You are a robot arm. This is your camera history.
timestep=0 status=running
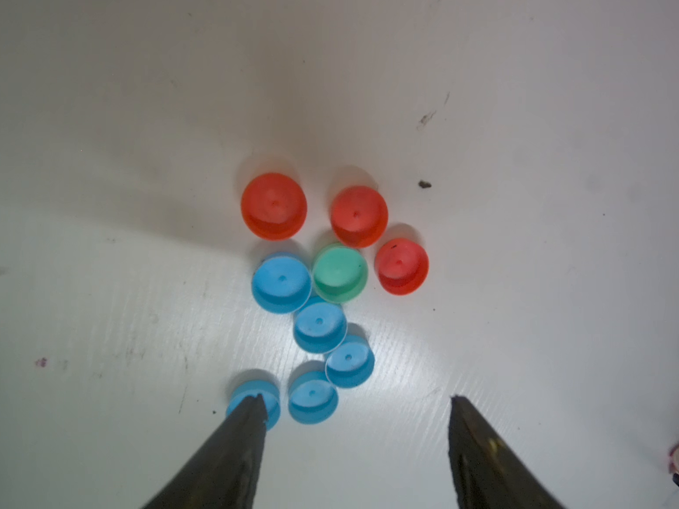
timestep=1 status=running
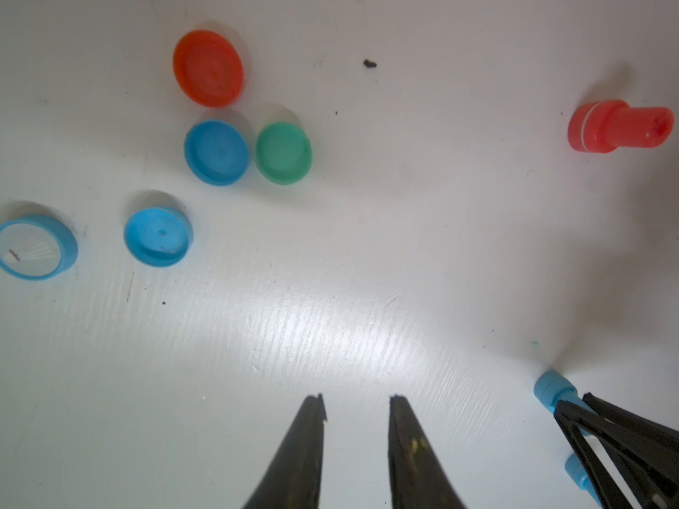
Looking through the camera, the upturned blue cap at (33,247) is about 4.9 in away.
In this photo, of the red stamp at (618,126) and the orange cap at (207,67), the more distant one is the red stamp.
